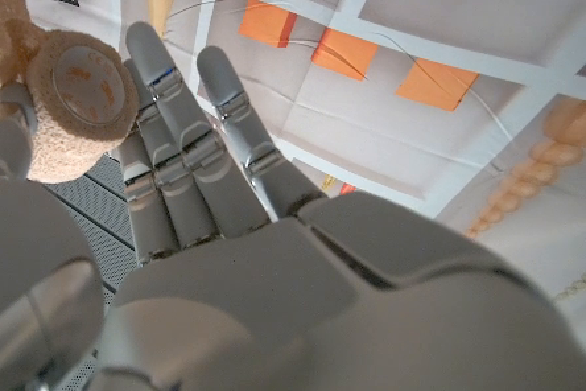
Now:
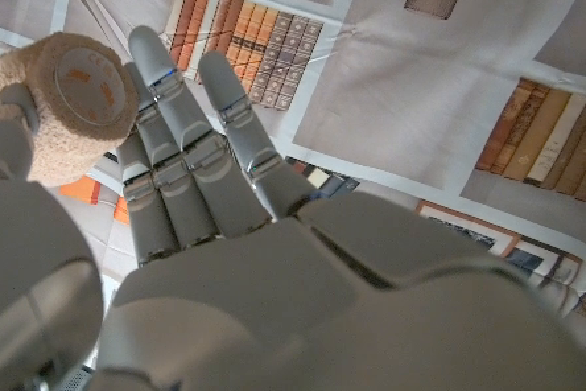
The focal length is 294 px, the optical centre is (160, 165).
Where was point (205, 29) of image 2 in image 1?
out of view
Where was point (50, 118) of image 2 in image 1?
moved
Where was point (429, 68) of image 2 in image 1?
out of view
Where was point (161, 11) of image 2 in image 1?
out of view
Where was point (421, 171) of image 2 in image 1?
out of view
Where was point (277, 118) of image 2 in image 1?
out of view
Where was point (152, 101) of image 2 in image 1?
moved
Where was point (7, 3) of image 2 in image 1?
out of view
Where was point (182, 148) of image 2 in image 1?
moved
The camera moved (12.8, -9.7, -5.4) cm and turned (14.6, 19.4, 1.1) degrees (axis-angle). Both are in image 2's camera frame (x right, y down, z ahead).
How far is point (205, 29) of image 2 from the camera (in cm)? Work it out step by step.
Same point in image 1: out of view, so can't triangulate
Estimated depth ≈ 38.9 cm
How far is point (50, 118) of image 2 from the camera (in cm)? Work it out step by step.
Same point in image 1: it moved, so can't triangulate
Estimated depth ≈ 10.8 cm
